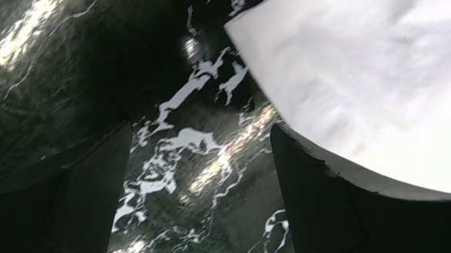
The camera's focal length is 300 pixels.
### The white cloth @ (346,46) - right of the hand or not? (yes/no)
yes

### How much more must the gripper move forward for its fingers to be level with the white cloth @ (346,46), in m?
0.042

